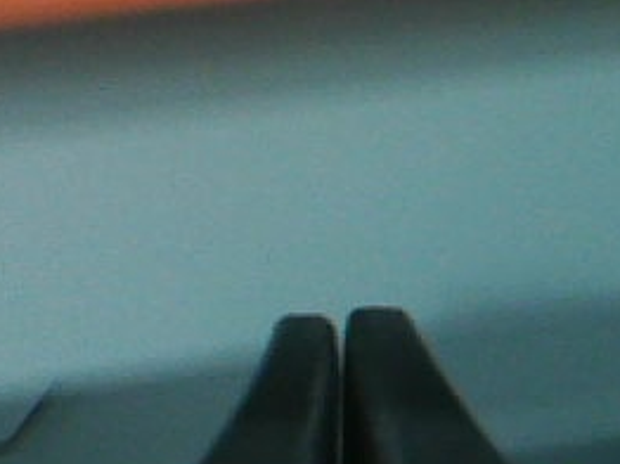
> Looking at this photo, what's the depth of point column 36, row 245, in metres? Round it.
Depth: 0.23m.
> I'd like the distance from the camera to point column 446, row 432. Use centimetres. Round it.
Maybe 9cm.
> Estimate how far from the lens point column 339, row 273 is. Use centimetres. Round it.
25cm from the camera.
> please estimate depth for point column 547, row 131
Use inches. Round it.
9in.
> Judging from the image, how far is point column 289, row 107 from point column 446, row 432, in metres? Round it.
It comes to 0.13m.
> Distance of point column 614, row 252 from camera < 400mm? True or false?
True
